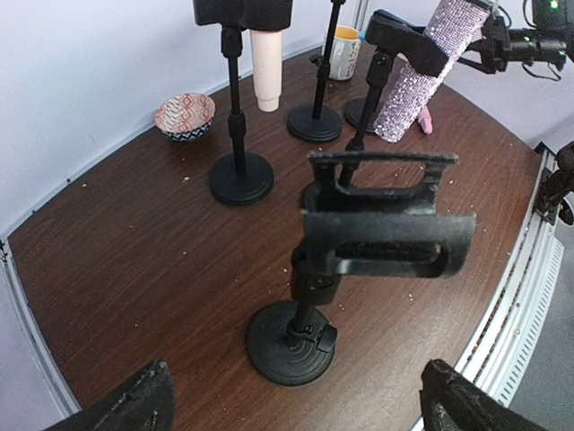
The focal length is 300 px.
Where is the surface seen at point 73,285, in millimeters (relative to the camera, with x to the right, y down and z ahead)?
(-349, 97, 383)

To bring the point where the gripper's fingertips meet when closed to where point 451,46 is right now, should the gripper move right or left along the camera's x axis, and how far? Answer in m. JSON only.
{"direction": "right", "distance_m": 0.133}

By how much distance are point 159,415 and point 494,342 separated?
1.634 feet

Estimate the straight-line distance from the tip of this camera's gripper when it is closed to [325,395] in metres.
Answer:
0.31

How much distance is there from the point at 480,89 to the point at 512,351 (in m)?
0.74

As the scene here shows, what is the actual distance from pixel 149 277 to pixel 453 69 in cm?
96.1

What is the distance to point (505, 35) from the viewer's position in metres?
0.33

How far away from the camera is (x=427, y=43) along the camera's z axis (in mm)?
212

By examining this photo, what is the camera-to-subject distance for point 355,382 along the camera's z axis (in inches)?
14.09

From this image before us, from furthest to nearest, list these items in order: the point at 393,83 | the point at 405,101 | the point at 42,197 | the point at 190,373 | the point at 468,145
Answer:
the point at 393,83, the point at 468,145, the point at 42,197, the point at 190,373, the point at 405,101

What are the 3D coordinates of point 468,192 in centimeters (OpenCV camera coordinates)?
(35.1, -6.5, 54.1)

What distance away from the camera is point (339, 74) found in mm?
661

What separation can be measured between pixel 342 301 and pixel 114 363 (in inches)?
13.25

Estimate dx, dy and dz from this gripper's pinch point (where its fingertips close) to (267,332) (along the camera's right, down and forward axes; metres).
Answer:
(-0.036, 0.084, 0.274)

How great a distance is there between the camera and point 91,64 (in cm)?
39.8

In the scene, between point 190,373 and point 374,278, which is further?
point 374,278

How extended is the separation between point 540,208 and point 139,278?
0.81 meters

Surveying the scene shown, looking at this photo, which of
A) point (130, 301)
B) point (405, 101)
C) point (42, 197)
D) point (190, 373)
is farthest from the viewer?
point (42, 197)

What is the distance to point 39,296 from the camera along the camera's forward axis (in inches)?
14.35

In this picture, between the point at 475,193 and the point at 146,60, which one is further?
the point at 475,193

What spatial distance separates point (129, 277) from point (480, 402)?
454mm

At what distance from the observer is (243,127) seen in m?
0.39

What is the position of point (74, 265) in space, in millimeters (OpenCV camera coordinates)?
(-359, 66, 400)

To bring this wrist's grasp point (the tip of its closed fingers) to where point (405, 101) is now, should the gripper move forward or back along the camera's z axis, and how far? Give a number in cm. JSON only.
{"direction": "forward", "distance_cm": 18.2}

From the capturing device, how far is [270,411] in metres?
0.33

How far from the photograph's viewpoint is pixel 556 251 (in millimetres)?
486

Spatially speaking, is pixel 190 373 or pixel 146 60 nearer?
pixel 190 373
